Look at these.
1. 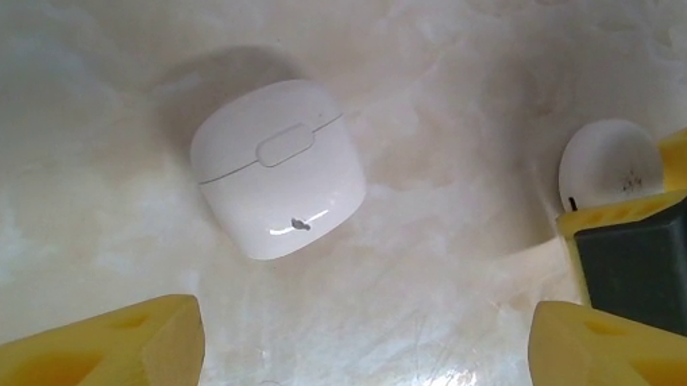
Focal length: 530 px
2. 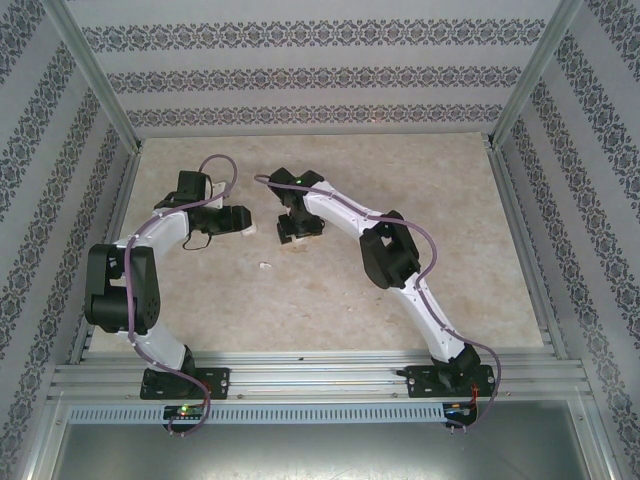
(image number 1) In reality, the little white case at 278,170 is 43 mm wide.
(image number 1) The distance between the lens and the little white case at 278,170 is 142 mm.
